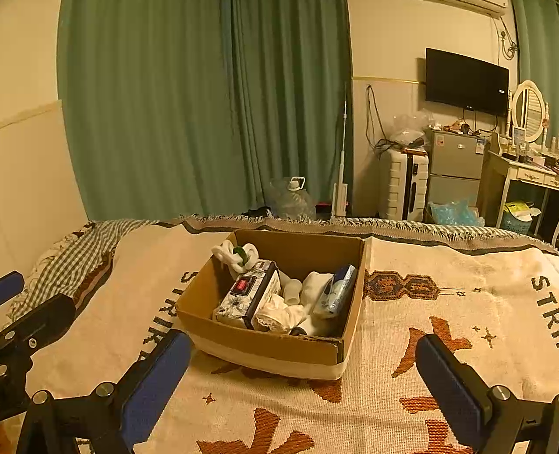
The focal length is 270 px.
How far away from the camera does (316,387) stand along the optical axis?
30.4cm

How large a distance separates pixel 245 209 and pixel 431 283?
2015 millimetres

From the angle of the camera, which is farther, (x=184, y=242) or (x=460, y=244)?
(x=184, y=242)

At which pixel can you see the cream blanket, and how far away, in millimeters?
[480,311], 348 millimeters

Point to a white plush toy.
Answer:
(235, 255)

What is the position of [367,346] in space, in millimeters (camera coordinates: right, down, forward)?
(125, 170, 346)

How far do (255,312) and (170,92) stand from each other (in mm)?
1395

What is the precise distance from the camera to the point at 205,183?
172.2cm

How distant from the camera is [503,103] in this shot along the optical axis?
4.616 ft

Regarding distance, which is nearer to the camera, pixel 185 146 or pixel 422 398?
pixel 422 398

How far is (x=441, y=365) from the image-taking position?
7.5cm

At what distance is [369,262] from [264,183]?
1958 millimetres

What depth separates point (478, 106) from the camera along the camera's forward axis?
4.973 ft

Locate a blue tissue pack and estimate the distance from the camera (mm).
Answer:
[337, 291], 332 mm

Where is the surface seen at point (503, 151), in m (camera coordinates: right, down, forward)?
(1.652, -0.633, 1.457)

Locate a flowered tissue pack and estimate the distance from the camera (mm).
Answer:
(248,300), 341 mm

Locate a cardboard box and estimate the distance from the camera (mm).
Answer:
(261, 346), 282 mm

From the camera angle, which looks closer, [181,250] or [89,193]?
[181,250]

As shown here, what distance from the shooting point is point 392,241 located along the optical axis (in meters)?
0.548

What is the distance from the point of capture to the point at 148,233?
664 millimetres

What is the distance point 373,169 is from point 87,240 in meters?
1.975

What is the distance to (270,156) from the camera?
2275 millimetres
